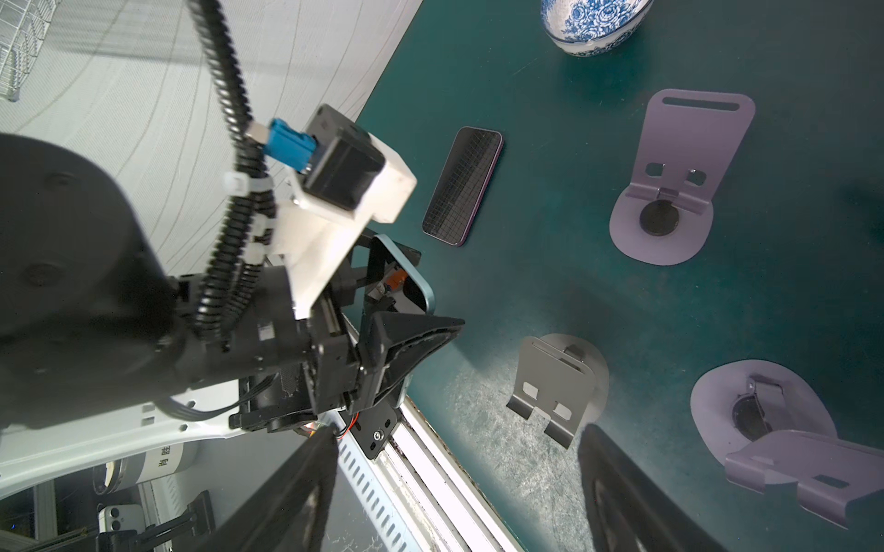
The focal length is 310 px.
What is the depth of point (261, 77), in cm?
45.8
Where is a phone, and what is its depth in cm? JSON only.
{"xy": [477, 146], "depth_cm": 41.2}
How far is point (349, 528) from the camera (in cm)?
39.2
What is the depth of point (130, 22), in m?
0.351
